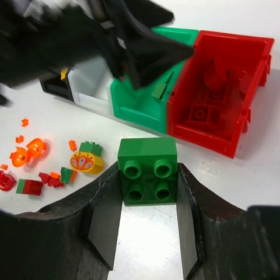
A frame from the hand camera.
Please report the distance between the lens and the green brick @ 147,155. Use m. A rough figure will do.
0.12

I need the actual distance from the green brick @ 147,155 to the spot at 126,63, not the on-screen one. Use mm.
138

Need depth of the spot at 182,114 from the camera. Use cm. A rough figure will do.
39

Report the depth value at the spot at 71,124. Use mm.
552

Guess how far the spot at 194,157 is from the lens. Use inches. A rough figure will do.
16

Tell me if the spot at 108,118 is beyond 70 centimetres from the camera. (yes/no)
no

